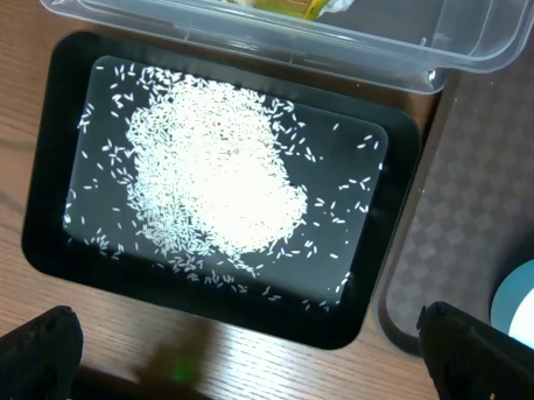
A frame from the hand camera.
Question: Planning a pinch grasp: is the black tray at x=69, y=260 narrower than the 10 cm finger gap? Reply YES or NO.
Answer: NO.

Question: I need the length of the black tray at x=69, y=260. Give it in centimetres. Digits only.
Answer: 28.3

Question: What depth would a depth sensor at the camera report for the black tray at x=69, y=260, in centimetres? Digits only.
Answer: 32.5

